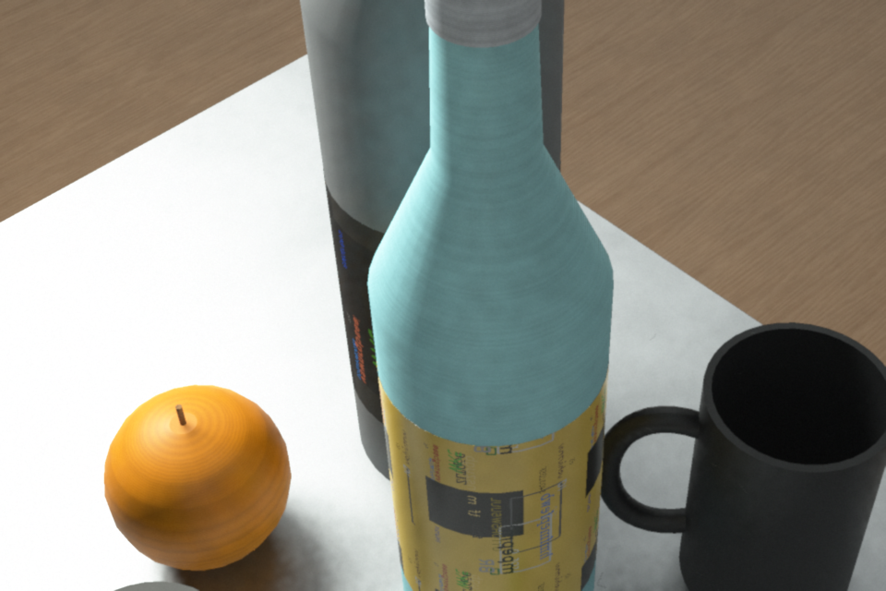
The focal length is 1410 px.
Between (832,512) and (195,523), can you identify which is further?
(195,523)

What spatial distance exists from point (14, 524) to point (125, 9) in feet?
5.239

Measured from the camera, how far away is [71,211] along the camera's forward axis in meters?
0.743

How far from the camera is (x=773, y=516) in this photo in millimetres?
497

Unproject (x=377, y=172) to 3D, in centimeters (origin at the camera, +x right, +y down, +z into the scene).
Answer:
(-2.2, -4.2, 47.6)

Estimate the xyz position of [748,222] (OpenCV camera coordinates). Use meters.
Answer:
(0.372, -0.090, 1.721)

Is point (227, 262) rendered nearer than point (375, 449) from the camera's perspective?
No

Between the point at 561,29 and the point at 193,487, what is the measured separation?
222mm

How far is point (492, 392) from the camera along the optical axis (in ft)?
1.370

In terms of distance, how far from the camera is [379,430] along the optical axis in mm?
591

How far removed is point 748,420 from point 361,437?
0.559 feet

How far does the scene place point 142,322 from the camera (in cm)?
68.5

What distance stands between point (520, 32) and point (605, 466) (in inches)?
8.87

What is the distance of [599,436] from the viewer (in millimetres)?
470

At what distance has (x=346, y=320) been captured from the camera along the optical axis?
1.852ft

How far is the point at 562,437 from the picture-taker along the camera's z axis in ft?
1.455

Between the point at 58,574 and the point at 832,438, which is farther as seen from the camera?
the point at 58,574
